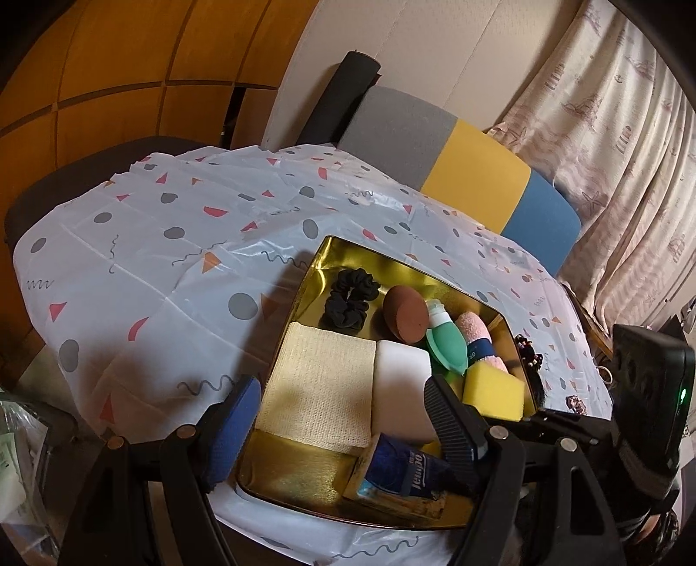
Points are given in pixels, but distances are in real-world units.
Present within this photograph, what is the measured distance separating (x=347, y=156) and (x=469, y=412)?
901 millimetres

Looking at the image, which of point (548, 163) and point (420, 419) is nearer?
point (420, 419)

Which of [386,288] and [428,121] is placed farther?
[428,121]

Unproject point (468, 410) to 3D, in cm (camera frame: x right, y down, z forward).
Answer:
(4.6, 3.8, 8.4)

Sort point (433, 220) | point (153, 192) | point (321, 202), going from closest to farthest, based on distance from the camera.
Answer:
point (153, 192)
point (321, 202)
point (433, 220)

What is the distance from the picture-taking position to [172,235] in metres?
0.285

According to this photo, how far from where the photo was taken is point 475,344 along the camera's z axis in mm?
300

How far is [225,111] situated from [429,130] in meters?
0.844

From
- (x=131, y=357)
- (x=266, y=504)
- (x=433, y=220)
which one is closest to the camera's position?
(x=266, y=504)

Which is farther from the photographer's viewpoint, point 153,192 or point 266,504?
point 153,192

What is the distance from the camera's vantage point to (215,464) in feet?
0.210

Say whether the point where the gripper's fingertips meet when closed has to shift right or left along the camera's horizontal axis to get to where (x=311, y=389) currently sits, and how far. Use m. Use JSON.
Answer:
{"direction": "left", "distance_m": 0.024}

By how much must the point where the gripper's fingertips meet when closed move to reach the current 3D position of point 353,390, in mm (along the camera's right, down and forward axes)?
(9, 35, 81)

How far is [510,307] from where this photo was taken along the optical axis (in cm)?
52.2

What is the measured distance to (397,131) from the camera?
2.875ft

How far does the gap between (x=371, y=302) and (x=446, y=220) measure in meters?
0.510

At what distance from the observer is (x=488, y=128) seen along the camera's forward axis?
0.921 meters

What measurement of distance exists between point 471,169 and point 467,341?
2.878ft

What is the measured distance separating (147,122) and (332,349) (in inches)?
34.69

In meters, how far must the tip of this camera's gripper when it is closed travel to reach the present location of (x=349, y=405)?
0.083

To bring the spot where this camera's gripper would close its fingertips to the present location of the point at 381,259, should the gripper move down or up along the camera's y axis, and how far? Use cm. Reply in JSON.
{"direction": "up", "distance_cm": 9.0}

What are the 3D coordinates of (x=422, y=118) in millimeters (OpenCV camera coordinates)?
(316, -733, 835)

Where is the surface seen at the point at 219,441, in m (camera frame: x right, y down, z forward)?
(-0.039, 0.043, 0.071)

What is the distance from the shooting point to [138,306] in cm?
19.8

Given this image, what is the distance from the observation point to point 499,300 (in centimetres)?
51.1

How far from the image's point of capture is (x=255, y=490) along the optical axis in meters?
0.143

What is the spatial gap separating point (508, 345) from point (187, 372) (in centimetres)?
36.6
